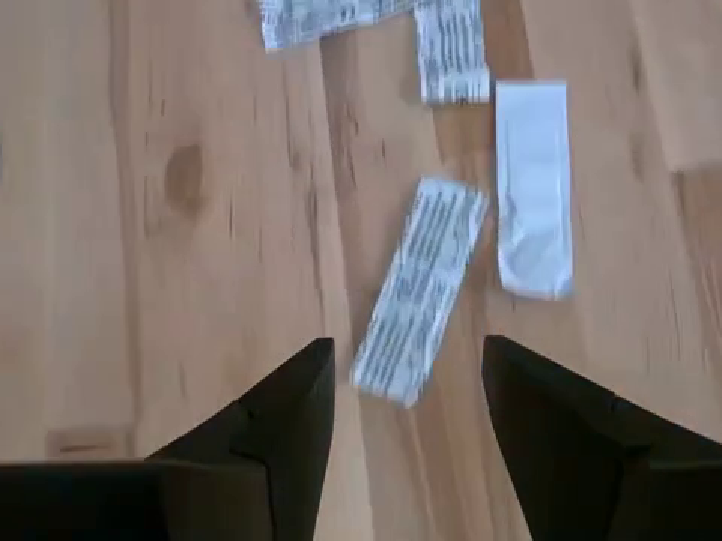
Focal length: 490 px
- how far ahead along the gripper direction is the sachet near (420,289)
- 81mm
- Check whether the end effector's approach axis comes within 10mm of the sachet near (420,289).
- no
